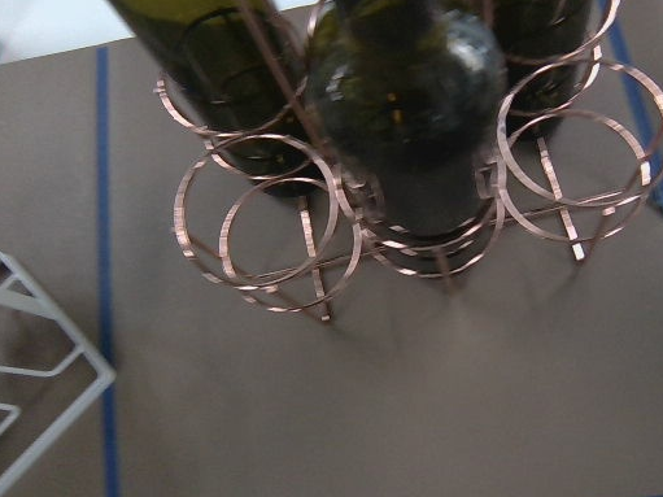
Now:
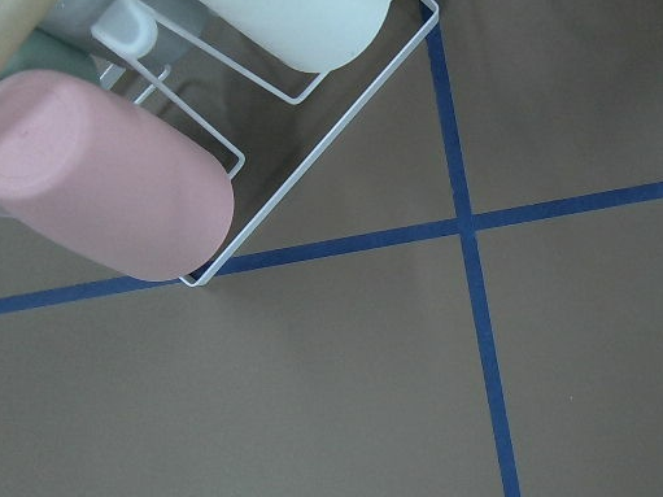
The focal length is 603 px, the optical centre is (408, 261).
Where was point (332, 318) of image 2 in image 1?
out of view
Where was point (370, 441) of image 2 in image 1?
out of view
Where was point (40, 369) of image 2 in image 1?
out of view
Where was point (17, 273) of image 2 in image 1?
out of view
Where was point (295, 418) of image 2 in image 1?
out of view
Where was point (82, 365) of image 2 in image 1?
out of view
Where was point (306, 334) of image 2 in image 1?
out of view
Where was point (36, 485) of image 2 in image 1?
out of view
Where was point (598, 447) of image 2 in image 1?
out of view
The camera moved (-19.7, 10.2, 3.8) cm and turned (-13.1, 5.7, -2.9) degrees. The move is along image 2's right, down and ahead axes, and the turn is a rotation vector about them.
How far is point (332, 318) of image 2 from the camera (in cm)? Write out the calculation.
In image 1: out of view, so can't triangulate
Depth by eye: about 37.3 cm
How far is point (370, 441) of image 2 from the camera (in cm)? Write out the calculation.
In image 1: out of view, so can't triangulate
Depth by eye: about 37.1 cm
